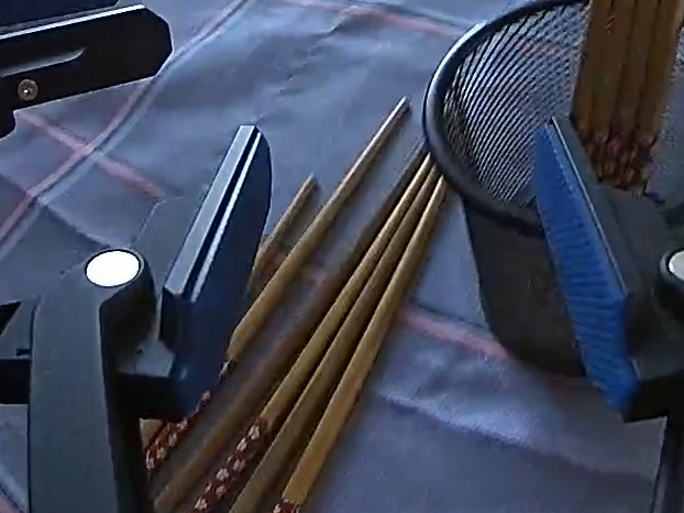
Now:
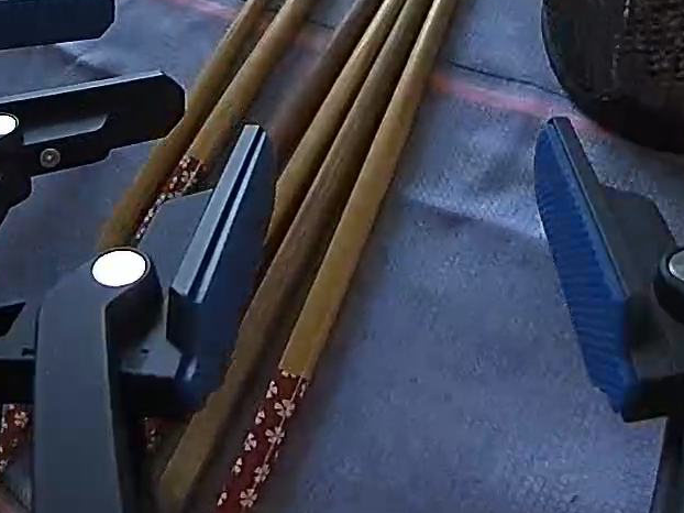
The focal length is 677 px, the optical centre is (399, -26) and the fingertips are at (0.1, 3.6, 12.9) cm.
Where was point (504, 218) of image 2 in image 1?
[442, 412]
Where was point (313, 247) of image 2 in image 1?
[311, 421]
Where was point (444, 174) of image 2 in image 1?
[404, 380]
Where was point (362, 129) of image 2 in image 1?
[348, 341]
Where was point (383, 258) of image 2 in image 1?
[359, 431]
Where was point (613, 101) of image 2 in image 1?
[519, 342]
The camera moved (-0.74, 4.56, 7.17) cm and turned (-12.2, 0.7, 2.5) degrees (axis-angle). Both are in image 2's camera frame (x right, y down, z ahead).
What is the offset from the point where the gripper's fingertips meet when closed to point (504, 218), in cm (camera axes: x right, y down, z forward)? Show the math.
In image 1: (442, 412)
Lens distortion: too large to triangulate
Estimated depth: about 14.1 cm
Right of the camera: about 2.3 cm
Down from the camera: about 5.4 cm
Offset = (right, down, depth) - fingertips = (2.3, 5.4, 14.1) - (0.1, 3.6, 12.9) = (2.2, 1.8, 1.2) cm
Is that point where the fingertips would close? no
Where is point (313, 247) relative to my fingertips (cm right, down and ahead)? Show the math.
In image 1: (311, 421)
Lens distortion: too large to triangulate
Estimated depth: about 14.6 cm
Right of the camera: about -2.0 cm
Down from the camera: about 6.3 cm
Offset = (right, down, depth) - fingertips = (-2.0, 6.3, 14.6) - (0.1, 3.6, 12.9) = (-2.1, 2.7, 1.7) cm
Is that point where the fingertips would close? no
